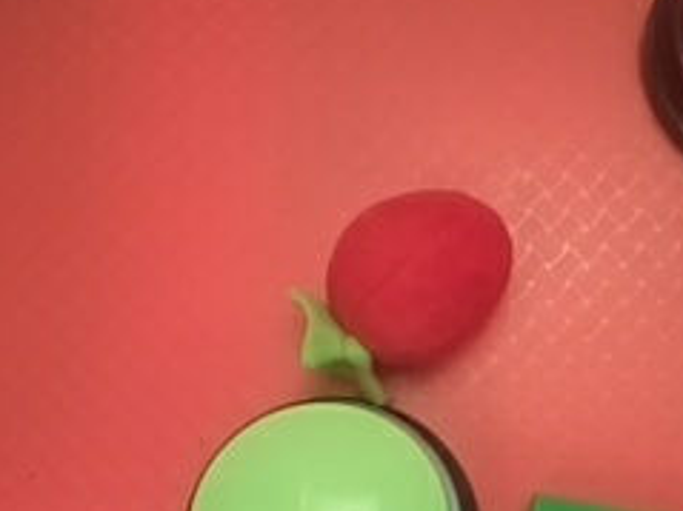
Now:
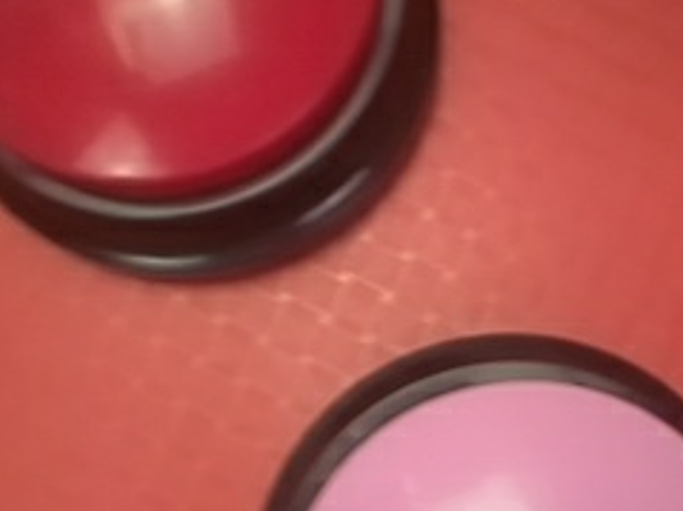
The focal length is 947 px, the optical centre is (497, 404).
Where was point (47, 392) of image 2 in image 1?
[643, 217]
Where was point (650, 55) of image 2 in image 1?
out of view
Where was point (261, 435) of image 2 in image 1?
out of view
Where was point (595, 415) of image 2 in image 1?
out of view
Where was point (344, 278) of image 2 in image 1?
out of view
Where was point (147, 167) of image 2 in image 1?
out of view
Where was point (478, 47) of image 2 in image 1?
out of view
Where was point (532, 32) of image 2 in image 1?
out of view
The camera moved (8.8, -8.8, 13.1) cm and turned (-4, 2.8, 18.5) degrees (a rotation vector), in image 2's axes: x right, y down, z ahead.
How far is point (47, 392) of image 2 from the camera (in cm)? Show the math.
Same point in image 1: (643, 217)
Lens distortion: too large to triangulate
Depth ≈ 16.7 cm
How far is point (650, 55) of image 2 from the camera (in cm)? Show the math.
Same point in image 1: out of view, so can't triangulate
Depth ≈ 17.5 cm
